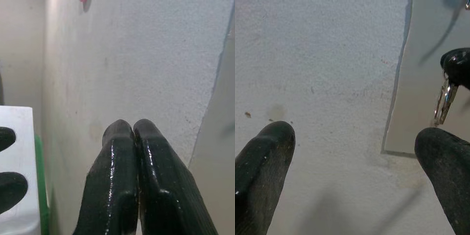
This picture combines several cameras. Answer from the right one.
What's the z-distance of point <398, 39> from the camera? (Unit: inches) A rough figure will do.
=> The camera is 8 inches from point <398, 39>.
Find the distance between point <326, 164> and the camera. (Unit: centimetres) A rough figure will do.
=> Depth: 27 centimetres.
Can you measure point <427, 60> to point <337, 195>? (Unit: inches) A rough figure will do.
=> Looks like 8 inches.
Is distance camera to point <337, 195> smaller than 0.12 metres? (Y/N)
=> N
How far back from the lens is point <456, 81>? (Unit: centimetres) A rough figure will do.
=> I'd estimate 14 centimetres.
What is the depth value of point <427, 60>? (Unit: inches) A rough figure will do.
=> It's roughly 9 inches from the lens.
